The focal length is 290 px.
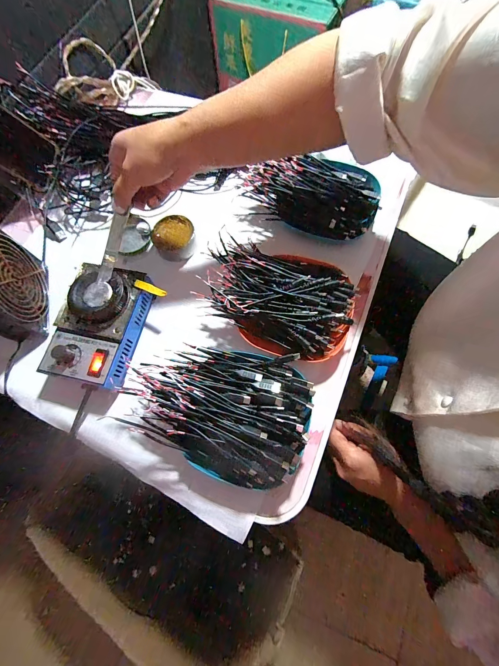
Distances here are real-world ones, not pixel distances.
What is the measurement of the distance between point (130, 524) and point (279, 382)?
52.1cm

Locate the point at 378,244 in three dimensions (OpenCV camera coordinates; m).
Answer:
(0.188, -0.128, 0.419)

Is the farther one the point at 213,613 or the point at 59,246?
the point at 213,613

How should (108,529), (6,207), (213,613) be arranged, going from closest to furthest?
1. (6,207)
2. (213,613)
3. (108,529)

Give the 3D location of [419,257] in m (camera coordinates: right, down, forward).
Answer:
(0.291, -0.129, 0.494)

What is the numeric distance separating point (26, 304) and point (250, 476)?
348mm

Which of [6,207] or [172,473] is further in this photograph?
[6,207]

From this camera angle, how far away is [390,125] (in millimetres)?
271

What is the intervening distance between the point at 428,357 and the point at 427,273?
0.842ft

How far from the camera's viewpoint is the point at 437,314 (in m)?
0.302

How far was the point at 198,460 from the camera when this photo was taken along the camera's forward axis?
0.992 feet

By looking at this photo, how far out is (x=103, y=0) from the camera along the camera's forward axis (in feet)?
1.680

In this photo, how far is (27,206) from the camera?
0.450 meters

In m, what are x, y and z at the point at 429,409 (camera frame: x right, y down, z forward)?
(0.182, 0.077, 0.292)

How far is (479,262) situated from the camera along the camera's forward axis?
247 mm

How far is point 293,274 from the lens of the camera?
0.357 metres

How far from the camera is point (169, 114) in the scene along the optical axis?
1.679 feet

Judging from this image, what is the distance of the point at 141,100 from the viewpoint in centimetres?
56.7

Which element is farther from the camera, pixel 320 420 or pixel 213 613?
pixel 213 613

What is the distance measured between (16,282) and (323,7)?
36.85 inches

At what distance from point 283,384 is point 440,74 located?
0.296 meters

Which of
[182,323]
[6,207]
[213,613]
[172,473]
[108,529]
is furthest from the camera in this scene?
[108,529]

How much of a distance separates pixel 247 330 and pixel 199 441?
138 millimetres
